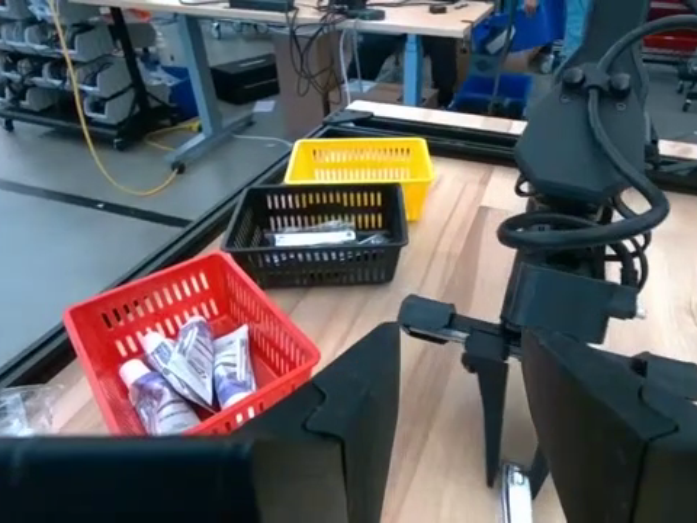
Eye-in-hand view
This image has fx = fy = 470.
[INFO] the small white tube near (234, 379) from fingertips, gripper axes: Left: 13.5 cm; down: 12.3 cm; forward: 17.1 cm
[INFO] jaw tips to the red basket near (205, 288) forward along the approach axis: 24.7 cm
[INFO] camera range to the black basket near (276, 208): 47.2 cm
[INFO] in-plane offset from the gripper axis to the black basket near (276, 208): Left: 15.6 cm; down: 5.1 cm
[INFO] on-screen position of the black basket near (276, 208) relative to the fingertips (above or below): Above
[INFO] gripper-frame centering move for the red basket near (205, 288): Left: 18.2 cm; down: 8.8 cm
